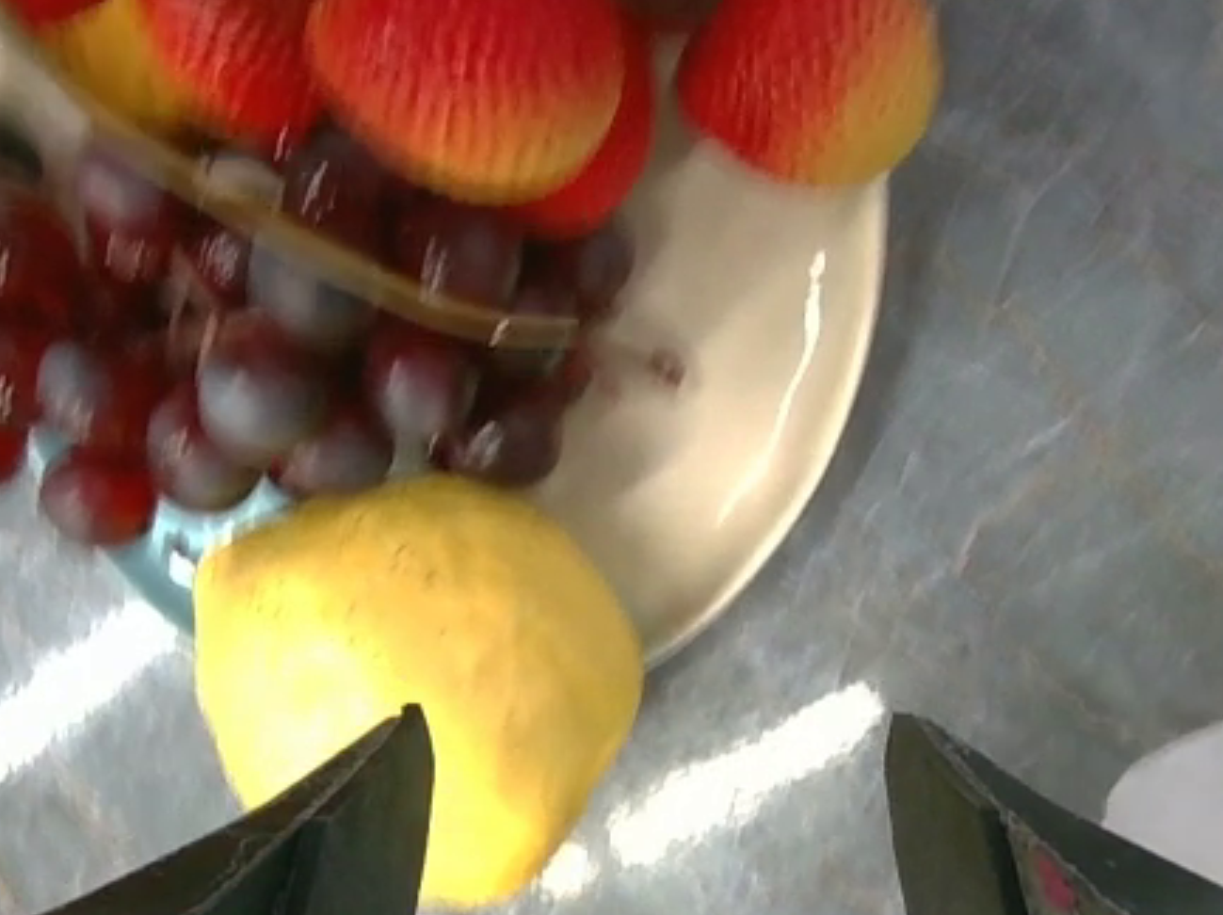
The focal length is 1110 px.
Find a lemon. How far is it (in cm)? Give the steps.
Pixel: (430, 591)
Opposite edges: (208, 557), (603, 770)
Apparent span = √((603 − 208)² + (770 − 557)²) = 449 px
Actual span ≈ 7.7 cm
Depth = focal length × actual span / apparent span = 1110 × 7.7 / 449 = 19.0 cm
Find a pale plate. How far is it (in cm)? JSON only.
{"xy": [682, 489], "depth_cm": 22.6}
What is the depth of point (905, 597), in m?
0.226
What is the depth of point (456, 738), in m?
0.174
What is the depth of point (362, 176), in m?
0.169
